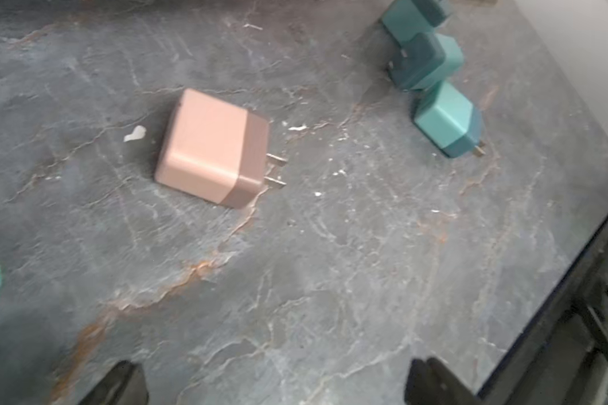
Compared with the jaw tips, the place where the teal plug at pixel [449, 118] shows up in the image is higher.
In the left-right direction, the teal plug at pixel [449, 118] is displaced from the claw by 13.1 cm to the right.
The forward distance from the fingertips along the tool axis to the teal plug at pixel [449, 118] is 20.9 cm.
